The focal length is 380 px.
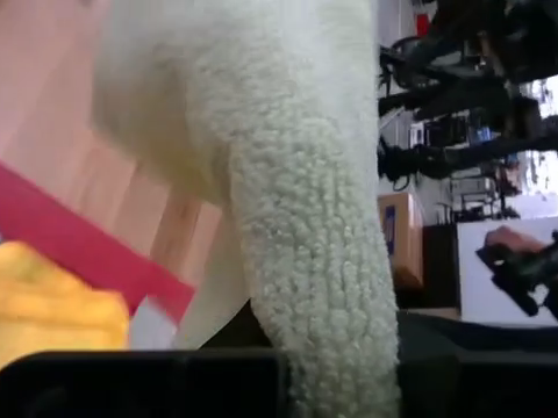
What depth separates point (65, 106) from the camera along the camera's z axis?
0.972 ft

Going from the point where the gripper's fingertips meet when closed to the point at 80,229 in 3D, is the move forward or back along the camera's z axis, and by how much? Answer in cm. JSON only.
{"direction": "forward", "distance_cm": 17.9}

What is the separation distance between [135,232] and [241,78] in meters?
0.290

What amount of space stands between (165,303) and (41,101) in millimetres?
184

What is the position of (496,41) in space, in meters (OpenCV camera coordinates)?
(0.212, -0.163, 0.362)

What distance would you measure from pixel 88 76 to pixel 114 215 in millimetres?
119

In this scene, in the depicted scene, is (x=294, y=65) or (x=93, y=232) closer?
(x=294, y=65)

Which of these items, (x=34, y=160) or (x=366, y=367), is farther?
(x=34, y=160)

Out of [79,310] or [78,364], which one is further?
[79,310]

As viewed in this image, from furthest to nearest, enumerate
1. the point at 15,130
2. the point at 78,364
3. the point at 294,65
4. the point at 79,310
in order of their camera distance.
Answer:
1. the point at 15,130
2. the point at 79,310
3. the point at 294,65
4. the point at 78,364

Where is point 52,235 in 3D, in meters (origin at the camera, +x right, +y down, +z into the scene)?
(-0.163, 0.019, 0.271)

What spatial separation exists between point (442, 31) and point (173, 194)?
1.025 feet

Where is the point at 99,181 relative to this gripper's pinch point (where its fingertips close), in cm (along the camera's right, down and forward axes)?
(-16.0, -4.3, 20.3)

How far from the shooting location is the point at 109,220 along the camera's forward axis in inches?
12.45

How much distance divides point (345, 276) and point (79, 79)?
0.324 meters

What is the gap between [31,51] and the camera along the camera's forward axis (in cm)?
27.9

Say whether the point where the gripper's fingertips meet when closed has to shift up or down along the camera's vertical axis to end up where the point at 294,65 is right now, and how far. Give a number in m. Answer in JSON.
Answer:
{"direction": "up", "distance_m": 0.050}

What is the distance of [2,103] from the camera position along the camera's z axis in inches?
10.14

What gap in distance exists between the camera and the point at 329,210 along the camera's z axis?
6.8 centimetres

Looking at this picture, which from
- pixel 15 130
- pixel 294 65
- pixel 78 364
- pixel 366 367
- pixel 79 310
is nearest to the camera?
pixel 78 364

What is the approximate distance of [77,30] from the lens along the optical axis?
0.312 m

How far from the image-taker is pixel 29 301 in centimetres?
20.8

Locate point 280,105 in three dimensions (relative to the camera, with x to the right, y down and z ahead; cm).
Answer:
(0.0, -2.1, 7.5)

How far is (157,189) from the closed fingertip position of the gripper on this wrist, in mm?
289

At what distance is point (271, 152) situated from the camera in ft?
0.236

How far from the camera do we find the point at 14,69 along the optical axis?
0.267m

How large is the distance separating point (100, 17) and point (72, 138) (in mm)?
120
